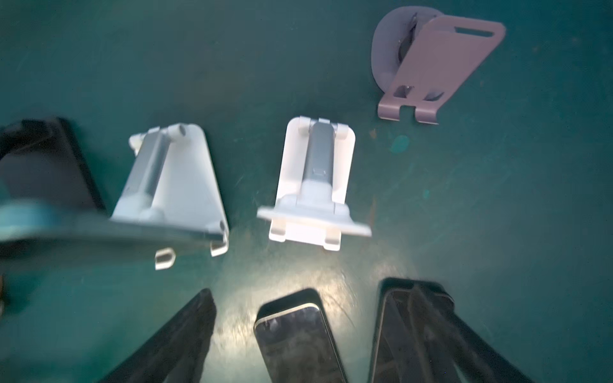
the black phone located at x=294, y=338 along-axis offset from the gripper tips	2.8 inches
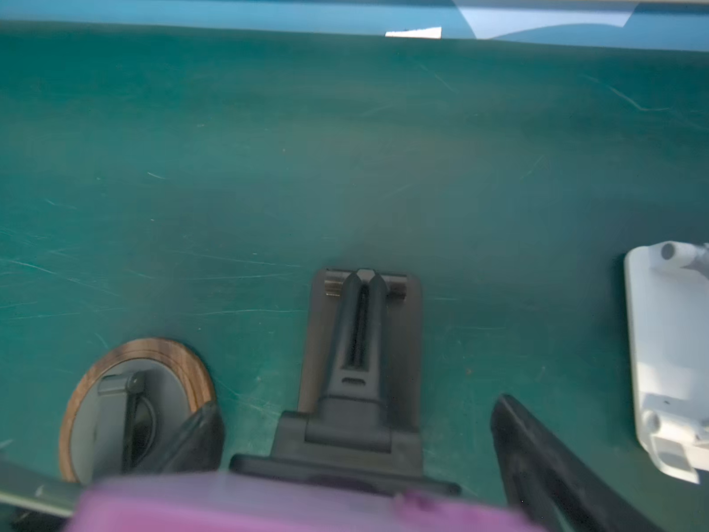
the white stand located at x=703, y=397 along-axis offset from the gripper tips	2.0 inches
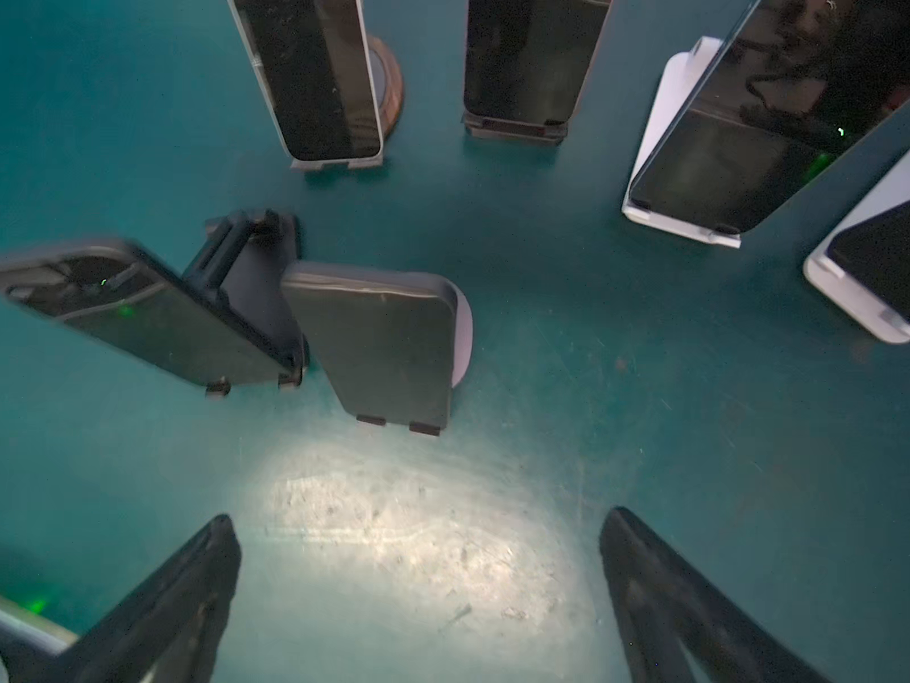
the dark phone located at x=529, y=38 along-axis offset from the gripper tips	7.4 inches
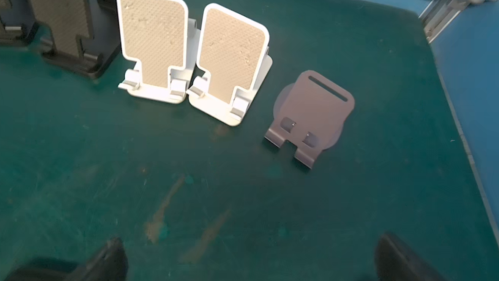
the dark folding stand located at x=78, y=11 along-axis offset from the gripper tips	8.1 inches
